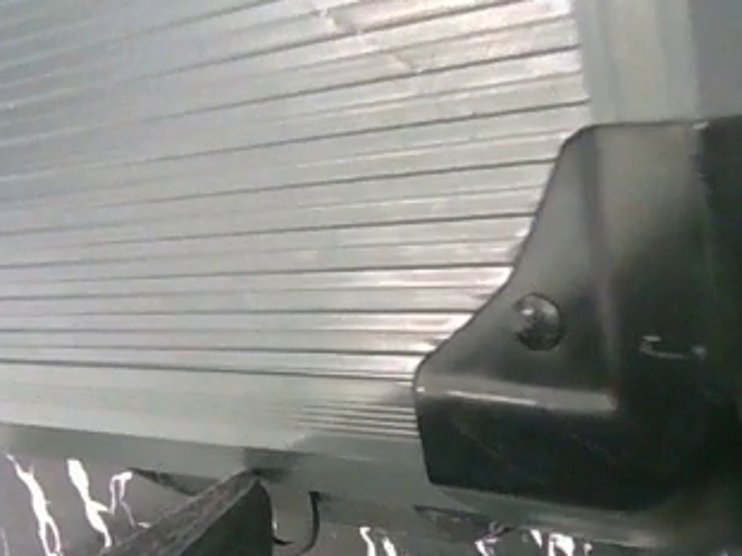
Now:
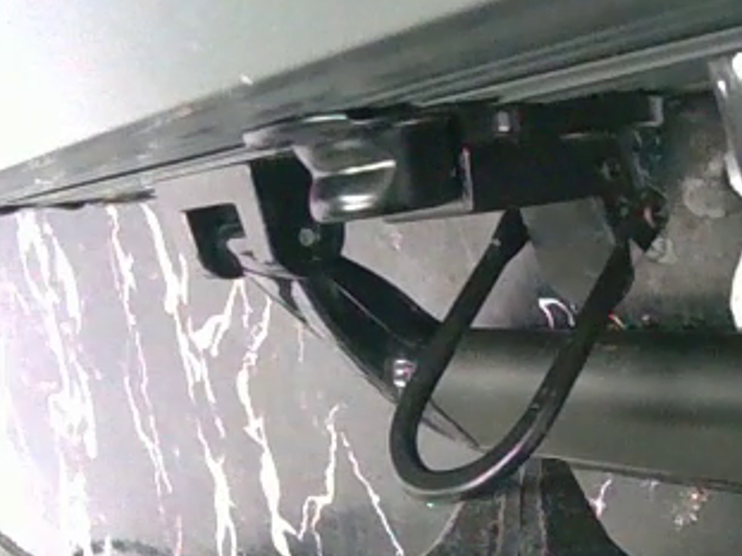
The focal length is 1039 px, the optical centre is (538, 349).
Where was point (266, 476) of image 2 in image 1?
[72, 472]
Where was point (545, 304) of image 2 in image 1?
hidden
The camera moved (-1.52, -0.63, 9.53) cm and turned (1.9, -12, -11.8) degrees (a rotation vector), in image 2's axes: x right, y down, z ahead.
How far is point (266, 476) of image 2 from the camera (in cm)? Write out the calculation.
Match in image 1: (72, 472)
Lens distortion: small
With the camera's turn undone = (72, 472) rotated by (-1.9, 12, 11.8) degrees = (295, 427)
Shift in y = 427 - 476 = -49 px
Pixels from centre = 427 - 349 = 78 px
Depth = (focal length × move down - pixels from centre × move ahead) / shift = (1039 × (-0.63) - 78 × 9.53) / (-49) = (-654.57 - 743.34) / (-49) = -1397.91 / (-49) = 28.5 cm
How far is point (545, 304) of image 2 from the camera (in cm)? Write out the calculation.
Match in image 1: hidden, so can't triangulate
Depth by eye ≈ 18.8 cm
